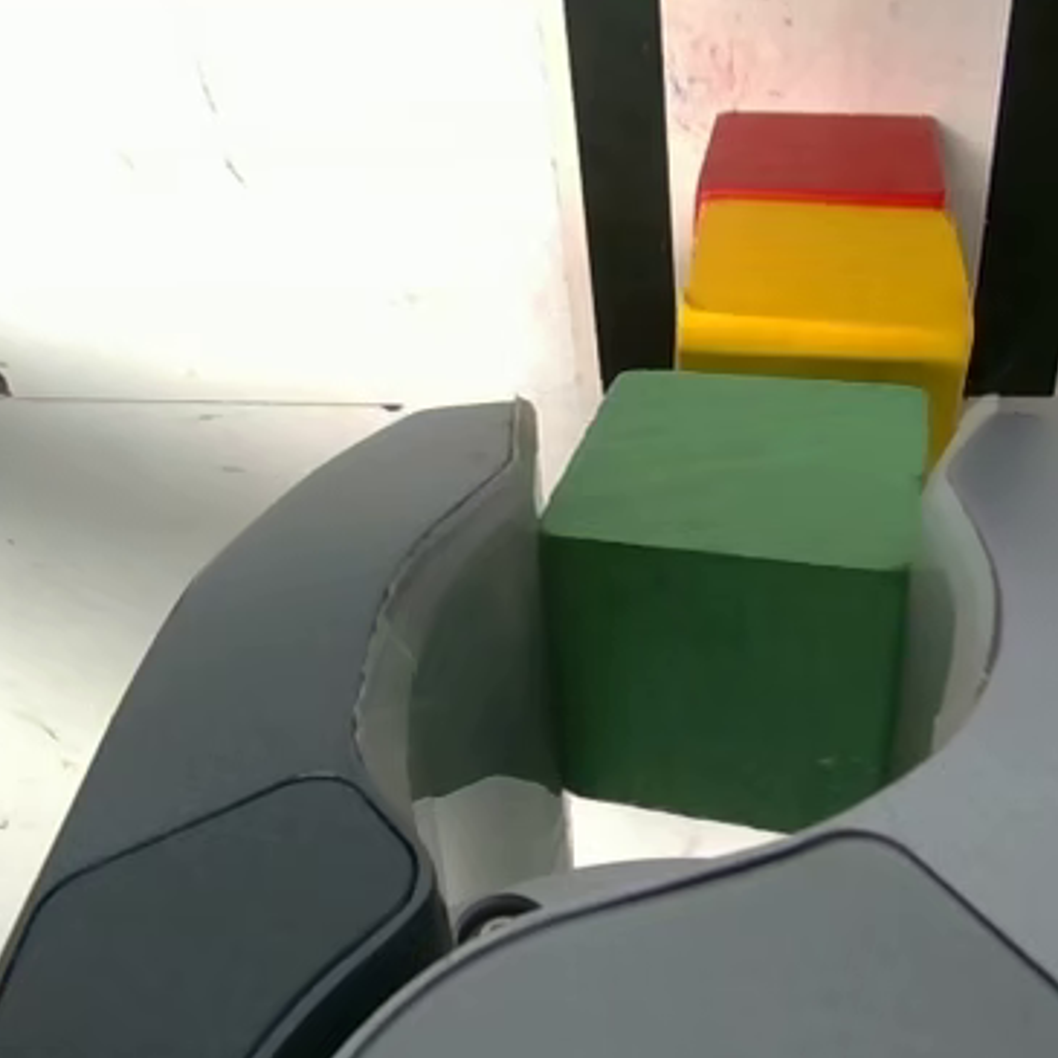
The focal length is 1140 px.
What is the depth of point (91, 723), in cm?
38.6
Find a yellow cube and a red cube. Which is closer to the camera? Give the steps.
Yellow cube: pixel (827, 302), depth ≈ 15.6 cm
Red cube: pixel (818, 155), depth ≈ 19.6 cm
Depths: 15.6 < 19.6
Closer to the camera: yellow cube
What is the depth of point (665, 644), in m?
0.119
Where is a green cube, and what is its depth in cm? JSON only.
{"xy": [740, 589], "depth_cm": 11.3}
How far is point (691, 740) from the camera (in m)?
0.124
